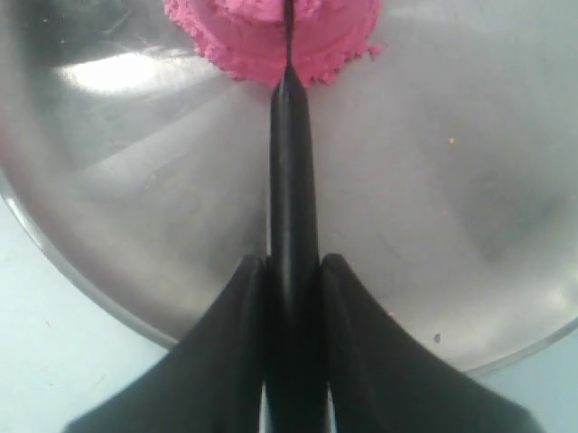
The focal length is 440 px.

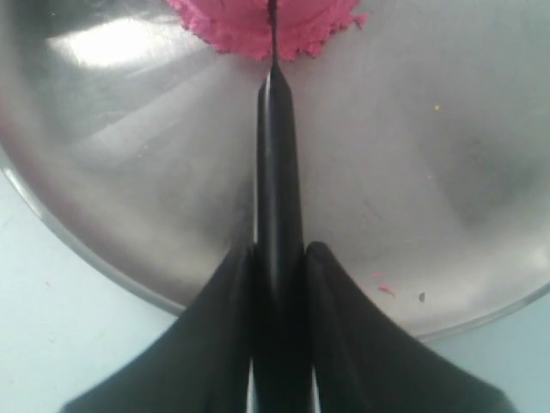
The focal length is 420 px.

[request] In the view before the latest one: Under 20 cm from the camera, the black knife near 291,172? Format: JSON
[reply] {"answer": true}
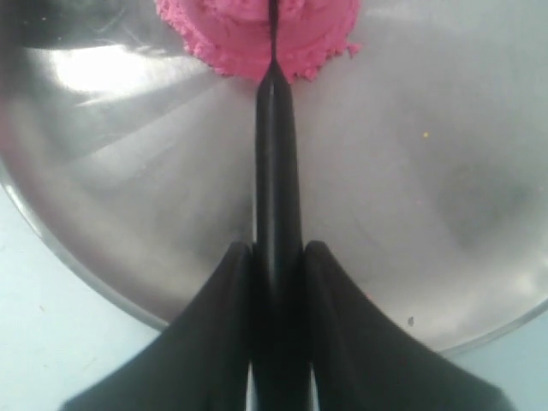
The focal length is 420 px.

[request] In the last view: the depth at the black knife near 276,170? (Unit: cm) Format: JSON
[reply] {"answer_cm": 12}
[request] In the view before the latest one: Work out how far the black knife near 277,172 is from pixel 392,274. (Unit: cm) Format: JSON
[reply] {"answer_cm": 7}
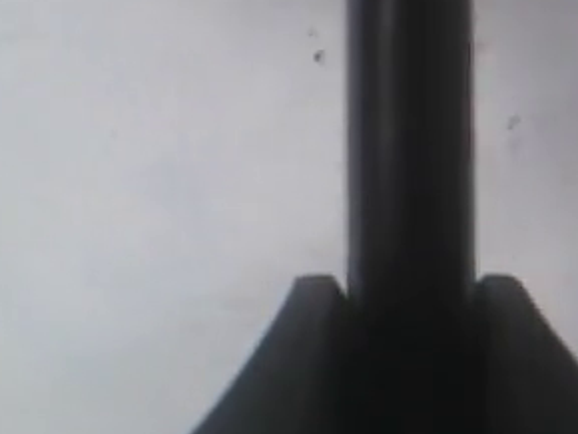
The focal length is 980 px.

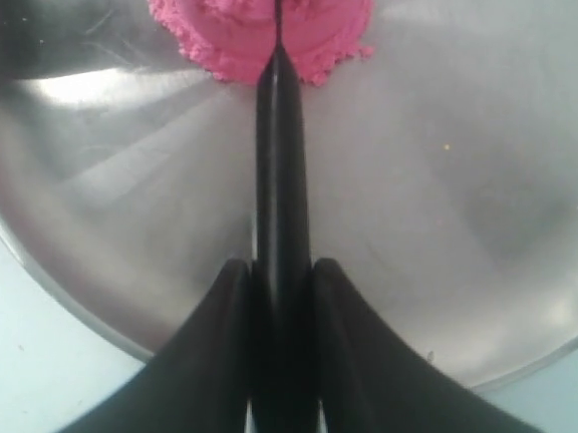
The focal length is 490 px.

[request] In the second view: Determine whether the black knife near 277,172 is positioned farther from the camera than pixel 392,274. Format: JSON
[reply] {"answer": false}
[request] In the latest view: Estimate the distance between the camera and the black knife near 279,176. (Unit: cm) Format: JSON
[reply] {"answer_cm": 12}
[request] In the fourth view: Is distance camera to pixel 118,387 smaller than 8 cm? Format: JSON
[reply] {"answer": false}
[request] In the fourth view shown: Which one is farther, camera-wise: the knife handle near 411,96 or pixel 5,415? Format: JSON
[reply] {"answer": "pixel 5,415"}
